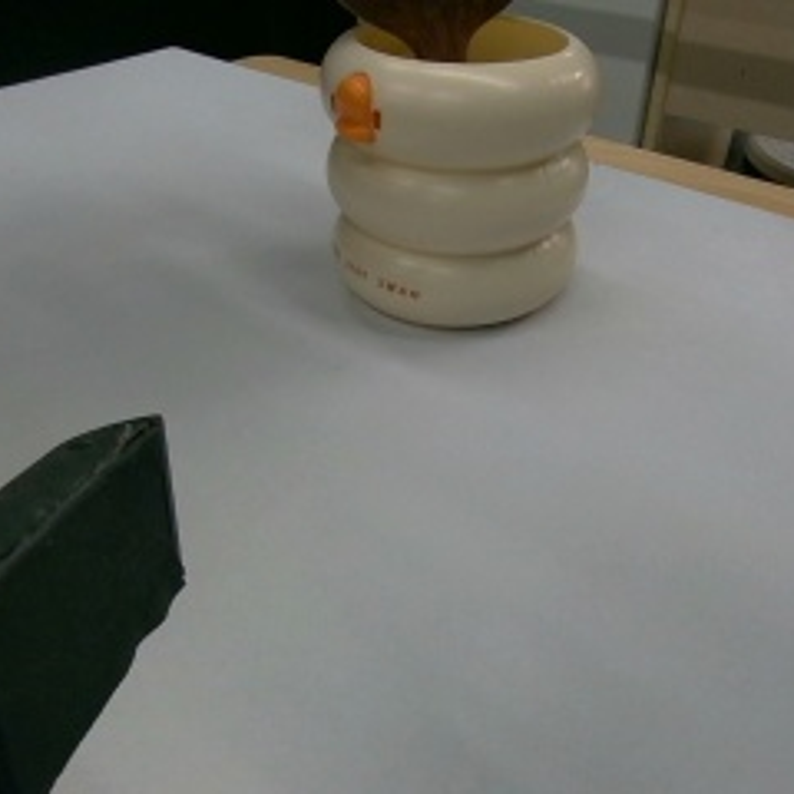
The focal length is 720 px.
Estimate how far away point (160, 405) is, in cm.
25.0
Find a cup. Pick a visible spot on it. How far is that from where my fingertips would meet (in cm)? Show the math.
Where the fingertips would meet: pixel (501, 451), depth ≈ 11.2 cm
Cup: pixel (458, 157), depth ≈ 24.0 cm
Ahead = object depth − fingertip depth = 24.0 − 11.2 = 12.8 cm
Right of the fingertips ≈ -0.4 cm
Down from the fingertips ≈ -8.9 cm
Distance = √(ahead² + right² + down²) = √(12.8² + (-0.4)² + (-8.9)²) = 15.6 cm
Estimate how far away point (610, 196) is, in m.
0.396
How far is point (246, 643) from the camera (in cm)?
18.0
